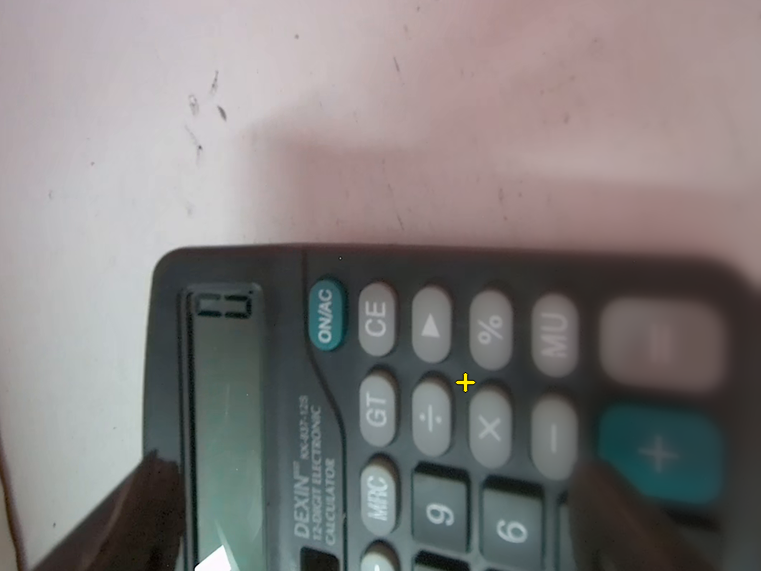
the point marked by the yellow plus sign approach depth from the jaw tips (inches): 0.8
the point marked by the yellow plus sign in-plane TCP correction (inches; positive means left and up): (-0.7, 0.3)
